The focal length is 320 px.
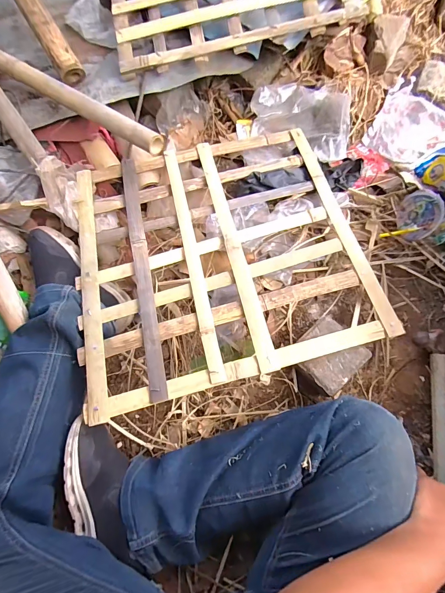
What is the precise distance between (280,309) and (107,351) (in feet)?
1.06

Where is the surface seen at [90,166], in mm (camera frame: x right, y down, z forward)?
(-296, -291, 719)

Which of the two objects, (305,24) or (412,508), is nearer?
(412,508)

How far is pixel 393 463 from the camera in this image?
394mm

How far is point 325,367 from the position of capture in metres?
0.52

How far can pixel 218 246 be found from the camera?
24.19 inches

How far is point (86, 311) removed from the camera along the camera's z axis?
570mm

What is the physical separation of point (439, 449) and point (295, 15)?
87.9cm

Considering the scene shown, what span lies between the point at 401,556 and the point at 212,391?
0.34 metres

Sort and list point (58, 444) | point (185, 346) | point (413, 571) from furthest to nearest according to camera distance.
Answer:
point (185, 346) > point (58, 444) > point (413, 571)

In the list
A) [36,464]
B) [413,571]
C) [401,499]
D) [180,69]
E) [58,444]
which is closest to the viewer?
[413,571]

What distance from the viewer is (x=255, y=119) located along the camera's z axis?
2.599ft

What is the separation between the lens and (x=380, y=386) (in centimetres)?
56.4

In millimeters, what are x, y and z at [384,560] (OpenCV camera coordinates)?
(167, 272, 330)

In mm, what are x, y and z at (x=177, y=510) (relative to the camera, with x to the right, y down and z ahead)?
(-66, 313, 470)

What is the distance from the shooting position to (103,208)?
669mm

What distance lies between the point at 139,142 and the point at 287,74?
0.45 metres

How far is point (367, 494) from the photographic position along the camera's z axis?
0.38 meters

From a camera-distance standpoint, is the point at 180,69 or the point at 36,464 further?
the point at 180,69

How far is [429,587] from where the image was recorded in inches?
12.94

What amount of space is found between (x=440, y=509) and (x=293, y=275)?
412 millimetres

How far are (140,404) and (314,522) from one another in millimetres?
285
